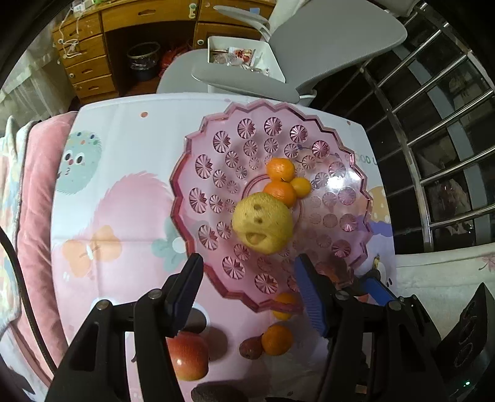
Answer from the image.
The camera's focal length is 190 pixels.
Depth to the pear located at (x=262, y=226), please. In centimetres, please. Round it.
19cm
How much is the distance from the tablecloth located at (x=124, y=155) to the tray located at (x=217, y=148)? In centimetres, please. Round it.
15cm
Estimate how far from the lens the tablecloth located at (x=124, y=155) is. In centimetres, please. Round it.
24cm
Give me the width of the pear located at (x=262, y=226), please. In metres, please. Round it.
0.07m
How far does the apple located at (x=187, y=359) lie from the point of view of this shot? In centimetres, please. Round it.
15cm
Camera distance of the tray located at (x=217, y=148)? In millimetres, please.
232mm
